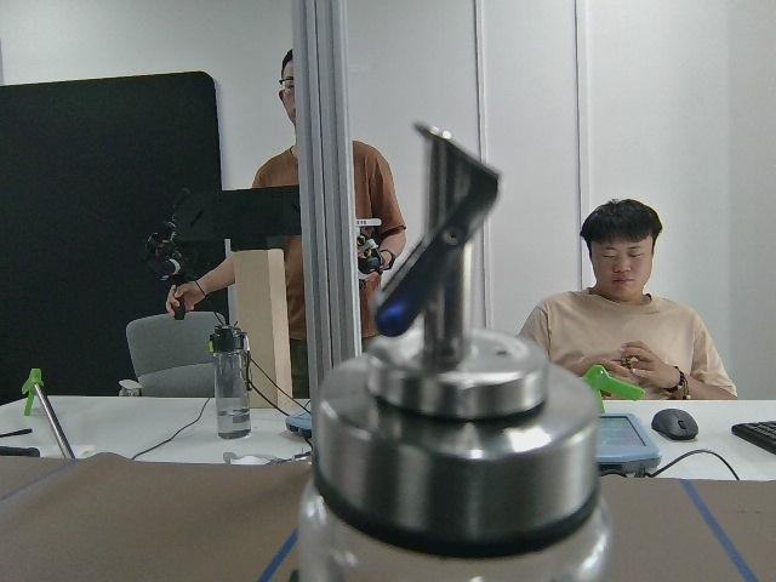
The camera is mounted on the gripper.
The estimate for the length of the bottle near [227, 340] is 23.7 centimeters.
The width across the bottle near [227, 340] works out to 6.5 centimeters.
The distance from the camera to the bottle near [227, 340] comes out to 117.5 centimeters.
